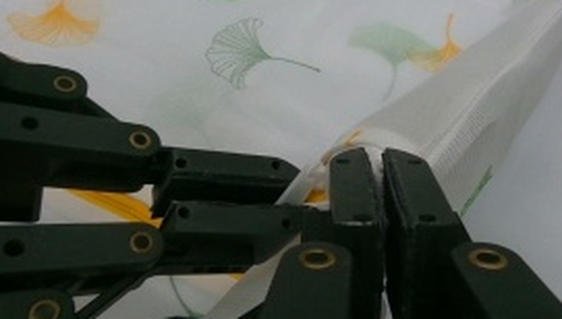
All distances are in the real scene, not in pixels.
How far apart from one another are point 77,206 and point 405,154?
167 mm

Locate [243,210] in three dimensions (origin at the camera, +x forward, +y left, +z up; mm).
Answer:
(120, 9, -13)

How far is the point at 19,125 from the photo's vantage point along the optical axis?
0.111 metres

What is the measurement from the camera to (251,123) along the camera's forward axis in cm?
23.7

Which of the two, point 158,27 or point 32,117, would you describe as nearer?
point 32,117

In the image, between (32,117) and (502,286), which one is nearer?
(502,286)

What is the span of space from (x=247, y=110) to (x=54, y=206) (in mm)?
99

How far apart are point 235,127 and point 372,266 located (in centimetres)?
16.8

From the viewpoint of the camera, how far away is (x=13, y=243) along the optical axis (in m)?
0.096

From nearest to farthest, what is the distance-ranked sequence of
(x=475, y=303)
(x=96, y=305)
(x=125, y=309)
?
1. (x=475, y=303)
2. (x=96, y=305)
3. (x=125, y=309)

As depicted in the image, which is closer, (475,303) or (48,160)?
(475,303)

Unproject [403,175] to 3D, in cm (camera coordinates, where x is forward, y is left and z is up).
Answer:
(9.0, -2.5, -0.3)

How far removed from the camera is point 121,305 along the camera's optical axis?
190mm

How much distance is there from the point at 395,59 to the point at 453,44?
0.132 ft

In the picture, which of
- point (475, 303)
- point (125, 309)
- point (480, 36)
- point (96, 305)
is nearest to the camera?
point (475, 303)

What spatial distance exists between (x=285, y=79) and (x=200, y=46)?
55mm

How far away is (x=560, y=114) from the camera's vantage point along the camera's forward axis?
0.772 ft

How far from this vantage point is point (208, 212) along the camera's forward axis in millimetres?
116

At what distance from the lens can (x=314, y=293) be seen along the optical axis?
0.062m

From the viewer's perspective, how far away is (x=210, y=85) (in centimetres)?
25.2

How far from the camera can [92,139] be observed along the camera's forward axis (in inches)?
4.56

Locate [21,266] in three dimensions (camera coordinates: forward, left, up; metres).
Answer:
(0.094, 0.050, -0.021)

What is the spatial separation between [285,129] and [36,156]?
135mm
